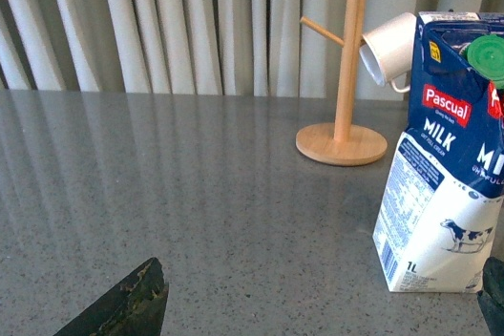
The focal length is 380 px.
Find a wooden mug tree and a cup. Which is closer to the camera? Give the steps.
Wooden mug tree: pixel (343, 143), depth ~ 52.7 cm
Cup: pixel (385, 52), depth ~ 45.0 cm
Depths: 45.0 < 52.7
Closer: cup
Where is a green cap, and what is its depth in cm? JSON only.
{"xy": [493, 57], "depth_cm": 21.9}
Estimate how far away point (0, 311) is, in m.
0.27
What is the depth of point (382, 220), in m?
0.33
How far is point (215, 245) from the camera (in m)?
0.34
